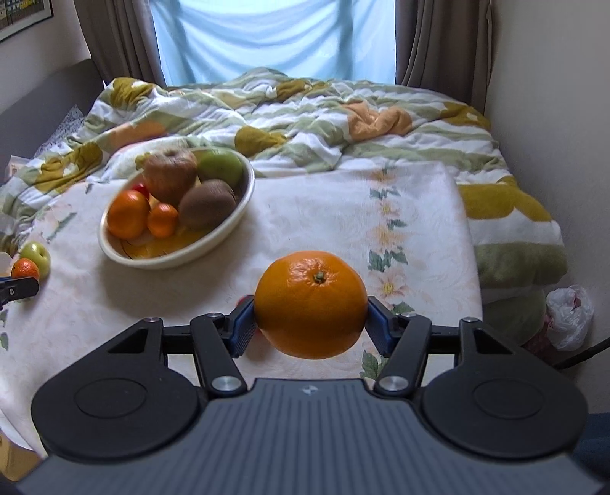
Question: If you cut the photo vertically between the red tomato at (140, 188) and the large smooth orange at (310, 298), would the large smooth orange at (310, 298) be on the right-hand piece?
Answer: Yes

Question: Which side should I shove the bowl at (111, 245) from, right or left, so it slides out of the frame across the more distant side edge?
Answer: Left

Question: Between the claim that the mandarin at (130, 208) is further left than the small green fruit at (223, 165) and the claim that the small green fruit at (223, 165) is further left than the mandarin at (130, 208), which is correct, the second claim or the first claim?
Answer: The first claim

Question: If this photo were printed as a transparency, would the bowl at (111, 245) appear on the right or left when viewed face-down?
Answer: Right

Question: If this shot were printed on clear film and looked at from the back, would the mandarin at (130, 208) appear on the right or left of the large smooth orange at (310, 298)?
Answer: Right

